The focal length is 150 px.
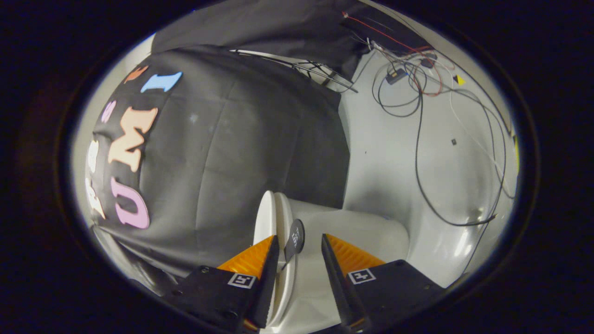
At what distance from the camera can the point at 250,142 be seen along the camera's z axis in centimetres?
57.5

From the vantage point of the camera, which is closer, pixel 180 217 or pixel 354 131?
pixel 180 217

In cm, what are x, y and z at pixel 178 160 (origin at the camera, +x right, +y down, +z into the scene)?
(-52.6, -4.8, 47.5)

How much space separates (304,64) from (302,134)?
2.549 ft

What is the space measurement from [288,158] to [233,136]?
0.260 metres

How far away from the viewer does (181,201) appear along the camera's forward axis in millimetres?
473

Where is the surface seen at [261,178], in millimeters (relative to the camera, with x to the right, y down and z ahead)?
(-159, 38, 585)

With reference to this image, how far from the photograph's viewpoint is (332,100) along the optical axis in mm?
811

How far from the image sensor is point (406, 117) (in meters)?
0.343

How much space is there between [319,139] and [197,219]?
683mm

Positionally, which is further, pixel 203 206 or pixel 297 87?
pixel 297 87

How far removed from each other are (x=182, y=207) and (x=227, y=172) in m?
0.289

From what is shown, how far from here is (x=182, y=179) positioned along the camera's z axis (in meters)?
0.479

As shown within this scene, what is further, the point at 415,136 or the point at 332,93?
the point at 332,93

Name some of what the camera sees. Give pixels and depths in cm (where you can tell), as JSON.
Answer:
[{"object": "seat", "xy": [283, 217]}, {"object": "white toilet", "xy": [362, 232]}, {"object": "white floor", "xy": [394, 153], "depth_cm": 38.9}, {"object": "small black box", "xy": [395, 75]}]

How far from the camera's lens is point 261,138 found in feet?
1.935

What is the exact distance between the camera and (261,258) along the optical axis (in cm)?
9.7

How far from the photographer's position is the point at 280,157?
61.3cm
